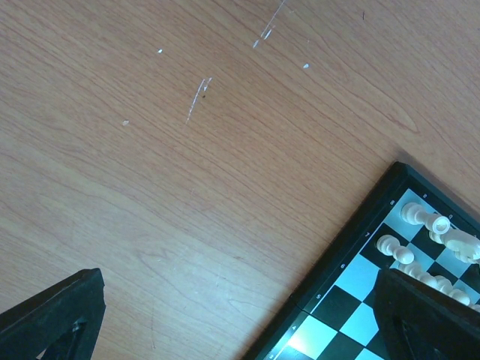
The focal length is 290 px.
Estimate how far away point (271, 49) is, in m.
0.209
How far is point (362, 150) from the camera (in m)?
0.233
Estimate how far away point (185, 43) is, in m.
0.201
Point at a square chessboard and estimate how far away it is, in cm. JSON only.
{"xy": [325, 322], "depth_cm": 24.3}
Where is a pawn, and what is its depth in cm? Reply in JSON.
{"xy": [388, 245], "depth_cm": 22.6}
